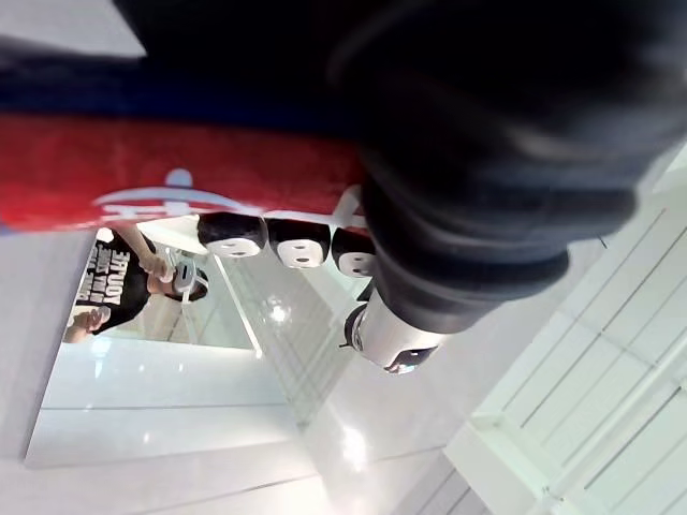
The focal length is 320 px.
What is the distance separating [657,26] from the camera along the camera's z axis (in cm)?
3.9

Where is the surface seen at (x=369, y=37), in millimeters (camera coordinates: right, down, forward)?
(2, -35, 49)

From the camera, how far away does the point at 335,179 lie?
2.76 inches

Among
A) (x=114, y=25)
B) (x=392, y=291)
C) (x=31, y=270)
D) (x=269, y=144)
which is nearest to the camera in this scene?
(x=269, y=144)

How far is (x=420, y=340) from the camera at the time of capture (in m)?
0.121

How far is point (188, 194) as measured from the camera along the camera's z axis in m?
0.064

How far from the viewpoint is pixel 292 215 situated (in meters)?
0.074

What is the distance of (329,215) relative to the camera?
7.7cm

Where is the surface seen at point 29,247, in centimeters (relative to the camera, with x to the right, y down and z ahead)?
(-37.0, -2.7, 36.2)

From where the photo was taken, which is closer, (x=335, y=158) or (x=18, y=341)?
(x=335, y=158)

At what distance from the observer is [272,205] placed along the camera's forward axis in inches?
2.78

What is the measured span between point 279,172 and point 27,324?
0.523 meters

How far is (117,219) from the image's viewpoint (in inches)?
2.56

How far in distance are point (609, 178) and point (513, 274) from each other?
0.077 feet

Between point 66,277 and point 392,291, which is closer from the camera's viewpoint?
point 392,291

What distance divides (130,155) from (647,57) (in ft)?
0.259

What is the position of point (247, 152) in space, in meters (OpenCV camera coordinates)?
(-0.021, -0.023, 0.063)

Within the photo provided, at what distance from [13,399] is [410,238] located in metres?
0.633

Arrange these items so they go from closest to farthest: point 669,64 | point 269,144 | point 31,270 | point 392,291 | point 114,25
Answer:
1. point 669,64
2. point 269,144
3. point 392,291
4. point 114,25
5. point 31,270

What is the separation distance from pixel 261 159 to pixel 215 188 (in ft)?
0.036

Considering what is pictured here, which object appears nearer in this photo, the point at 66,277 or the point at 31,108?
the point at 31,108

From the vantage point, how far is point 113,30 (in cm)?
20.5
